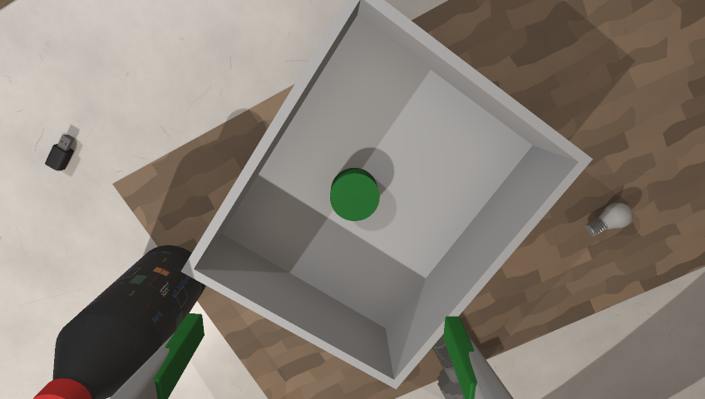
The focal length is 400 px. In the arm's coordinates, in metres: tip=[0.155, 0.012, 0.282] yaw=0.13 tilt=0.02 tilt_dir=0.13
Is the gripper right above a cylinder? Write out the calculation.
Cylinder: at (354, 194)
Going straight down, the gripper lands at: (335, 186)
Error right in the image ≈ 0.017 m
Error up in the image ≈ -0.007 m
Image right, in the arm's axes = (cos(yaw), sin(yaw)) = (cos(0.13), sin(0.13)) = (0.992, 0.130)
Image up, in the arm's axes = (-sin(yaw), cos(yaw)) = (-0.130, 0.992)
Move = error right × image right + error up × image up = 0.017 × (0.992, 0.130) + (-0.007) × (-0.130, 0.992) = (0.018, -0.005) m
New position = tip + move = (0.155, 0.012) + (0.018, -0.005) = (0.173, 0.007) m
Distance to move = √(0.018² + (-0.005)²) = 0.019 m
Lined up (within 0.02 m)? 0.019 < 0.02, so yes
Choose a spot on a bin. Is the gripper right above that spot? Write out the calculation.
Bin: at (428, 176)
Going straight down, the gripper lands at: (335, 186)
Error right in the image ≈ 0.088 m
Error up in the image ≈ 0.005 m
Image right, in the arm's axes = (cos(yaw), sin(yaw)) = (cos(0.13), sin(0.13)) = (0.992, 0.130)
Image up, in the arm's axes = (-sin(yaw), cos(yaw)) = (-0.130, 0.992)
Move = error right × image right + error up × image up = 0.088 × (0.992, 0.130) + 0.005 × (-0.130, 0.992) = (0.087, 0.016) m
New position = tip + move = (0.155, 0.012) + (0.087, 0.016) = (0.242, 0.028) m
Distance to move = √(0.087² + 0.016²) = 0.088 m
Lined up (within 0.02 m)? 0.088 ≥ 0.02, so no
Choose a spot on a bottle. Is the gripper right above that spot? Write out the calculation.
Bottle: at (123, 327)
Going straight down, the gripper lands at: (335, 186)
Error right in the image ≈ -0.147 m
Error up in the image ≈ -0.077 m
Image right, in the arm's axes = (cos(yaw), sin(yaw)) = (cos(0.13), sin(0.13)) = (0.992, 0.130)
Image up, in the arm's axes = (-sin(yaw), cos(yaw)) = (-0.130, 0.992)
Move = error right × image right + error up × image up = -0.147 × (0.992, 0.130) + (-0.077) × (-0.130, 0.992) = (-0.136, -0.095) m
New position = tip + move = (0.155, 0.012) + (-0.136, -0.095) = (0.019, -0.083) m
Distance to move = √((-0.136)² + (-0.095)²) = 0.166 m
Lined up (within 0.02 m)? 0.166 ≥ 0.02, so no
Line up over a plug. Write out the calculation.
Plug: at (61, 154)
Going straight down, the gripper lands at: (335, 186)
Error right in the image ≈ -0.245 m
Error up in the image ≈ 0.025 m
Image right, in the arm's axes = (cos(yaw), sin(yaw)) = (cos(0.13), sin(0.13)) = (0.992, 0.130)
Image up, in the arm's axes = (-sin(yaw), cos(yaw)) = (-0.130, 0.992)
Move = error right × image right + error up × image up = -0.245 × (0.992, 0.130) + 0.025 × (-0.130, 0.992) = (-0.246, -0.007) m
New position = tip + move = (0.155, 0.012) + (-0.246, -0.007) = (-0.091, 0.005) m
Distance to move = √((-0.246)² + (-0.007)²) = 0.246 m
Lined up before moving (within 0.02 m)? 0.246 ≥ 0.02, so no
